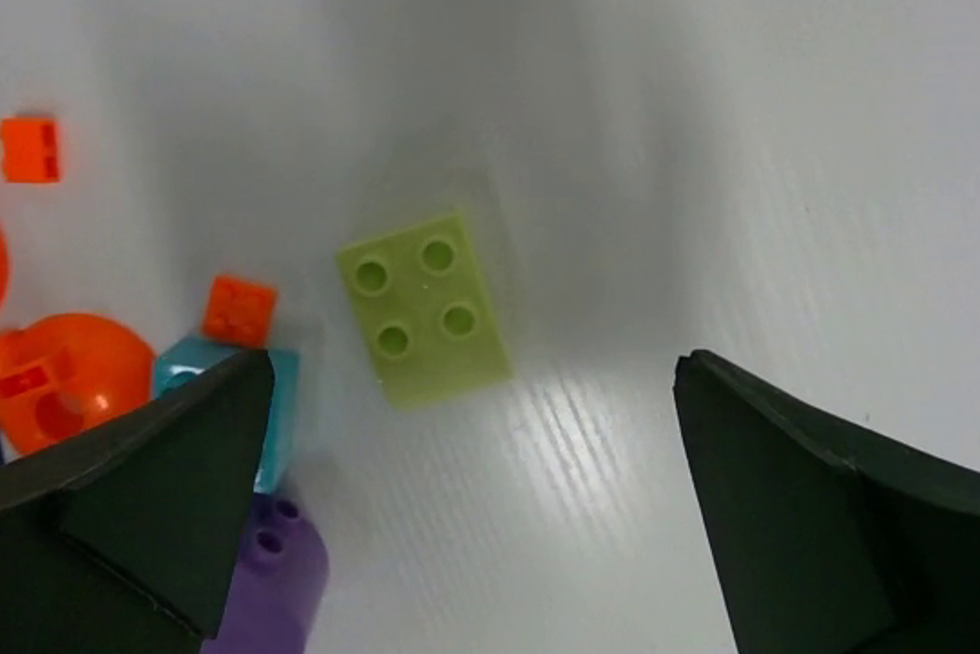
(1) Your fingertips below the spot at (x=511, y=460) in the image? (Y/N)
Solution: N
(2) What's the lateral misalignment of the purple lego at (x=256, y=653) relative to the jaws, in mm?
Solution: left by 53
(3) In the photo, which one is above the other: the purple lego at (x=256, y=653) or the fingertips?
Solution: the fingertips
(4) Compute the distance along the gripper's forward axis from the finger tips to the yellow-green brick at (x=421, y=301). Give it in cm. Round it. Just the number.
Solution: 2
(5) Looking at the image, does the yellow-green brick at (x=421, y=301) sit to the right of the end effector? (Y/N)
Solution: N
